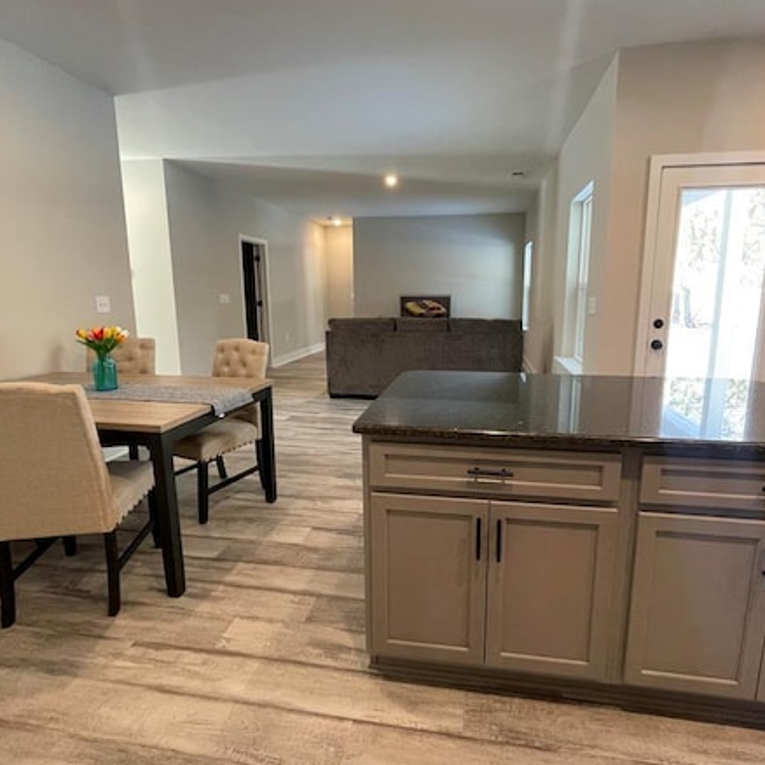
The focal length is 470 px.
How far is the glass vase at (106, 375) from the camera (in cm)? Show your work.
Opposite edges: (106, 355), (106, 391)
Actual span ≈ 19.0 cm
Span in pixels = 391 − 355 = 36 px
Depth = focal length × actual span ÷ span in pixels = 470 × 19.0 ÷ 36 = 248.1 cm
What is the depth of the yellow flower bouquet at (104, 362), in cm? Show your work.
Opposite edges: (102, 325), (102, 391)
Actual span ≈ 33.9 cm
Span in pixels = 391 − 325 = 66 px
Depth = focal length × actual span ÷ span in pixels = 470 × 33.9 ÷ 66 = 241.4 cm
